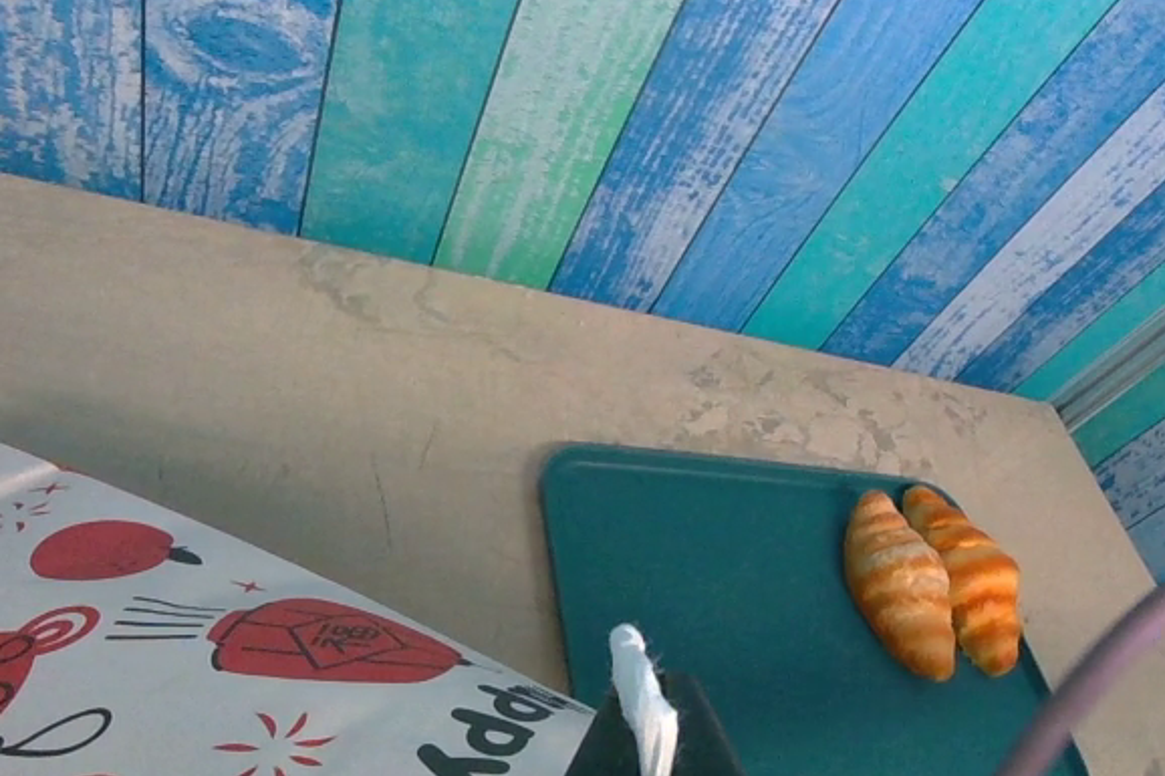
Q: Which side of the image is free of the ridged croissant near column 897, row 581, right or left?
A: left
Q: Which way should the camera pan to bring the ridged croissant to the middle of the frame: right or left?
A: right
